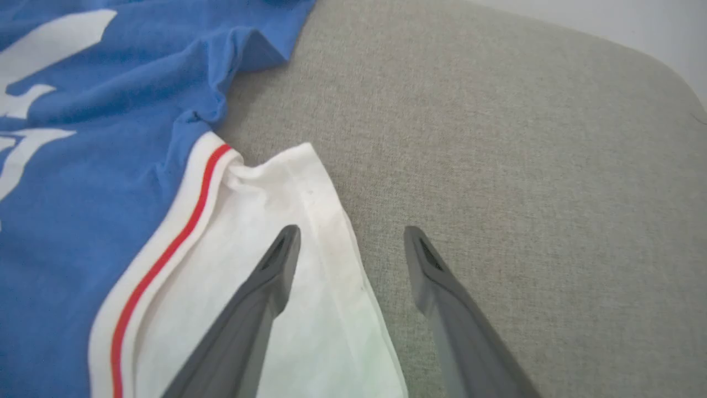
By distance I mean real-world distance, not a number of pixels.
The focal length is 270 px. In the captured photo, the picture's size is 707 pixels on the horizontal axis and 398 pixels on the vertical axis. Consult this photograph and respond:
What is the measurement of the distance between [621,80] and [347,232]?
328 millimetres

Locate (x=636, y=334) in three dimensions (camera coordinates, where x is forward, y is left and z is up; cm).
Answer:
(15.0, -17.0, -8.1)

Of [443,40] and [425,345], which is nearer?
[425,345]

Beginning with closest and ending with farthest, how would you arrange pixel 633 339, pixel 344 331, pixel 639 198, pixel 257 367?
1. pixel 257 367
2. pixel 344 331
3. pixel 633 339
4. pixel 639 198

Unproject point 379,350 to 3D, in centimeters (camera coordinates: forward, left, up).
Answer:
(12.4, -1.4, -7.0)

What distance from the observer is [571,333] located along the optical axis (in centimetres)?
14.5

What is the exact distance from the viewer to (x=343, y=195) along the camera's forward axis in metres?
0.15

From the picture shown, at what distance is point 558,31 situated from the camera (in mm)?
276

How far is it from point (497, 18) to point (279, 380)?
34.8 cm

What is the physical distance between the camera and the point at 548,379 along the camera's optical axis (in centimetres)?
13.6

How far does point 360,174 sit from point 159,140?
10.9 cm

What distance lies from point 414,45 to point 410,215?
149 millimetres

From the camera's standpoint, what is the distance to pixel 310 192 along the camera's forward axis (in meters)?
0.13

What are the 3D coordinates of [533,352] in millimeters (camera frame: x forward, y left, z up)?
(139, -97, -82)

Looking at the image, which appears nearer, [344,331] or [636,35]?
[344,331]

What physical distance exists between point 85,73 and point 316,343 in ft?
0.64

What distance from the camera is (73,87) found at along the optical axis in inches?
5.71

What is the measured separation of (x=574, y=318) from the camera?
148 mm

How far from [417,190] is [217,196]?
0.358 feet

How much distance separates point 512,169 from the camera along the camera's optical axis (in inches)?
7.09

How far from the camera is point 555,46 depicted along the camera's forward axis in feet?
0.85

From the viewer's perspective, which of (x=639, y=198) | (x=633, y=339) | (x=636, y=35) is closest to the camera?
(x=633, y=339)

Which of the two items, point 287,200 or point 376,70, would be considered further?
point 376,70
